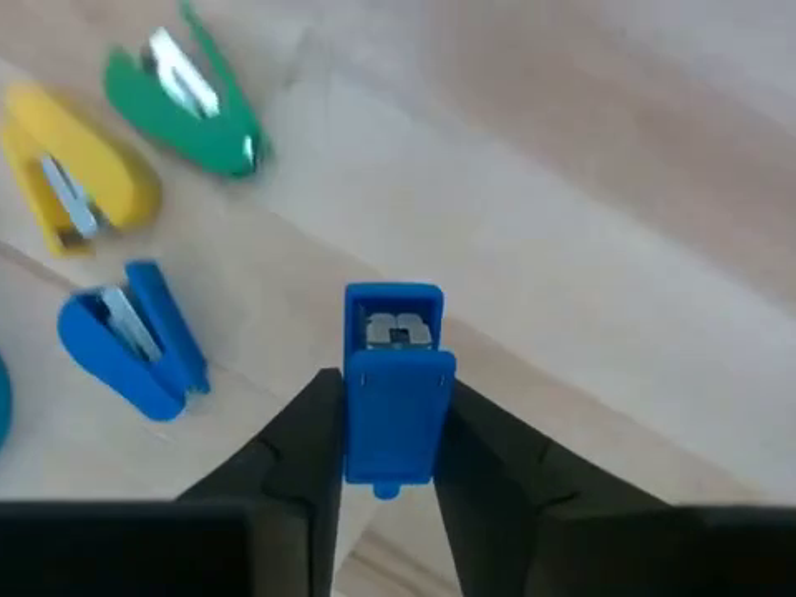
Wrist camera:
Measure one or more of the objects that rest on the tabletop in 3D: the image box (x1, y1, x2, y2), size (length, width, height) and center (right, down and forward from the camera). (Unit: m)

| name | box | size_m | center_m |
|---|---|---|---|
| yellow stapler | [0, 85, 161, 255] | [0.039, 0.029, 0.016] | [-0.077, -0.034, 0.125] |

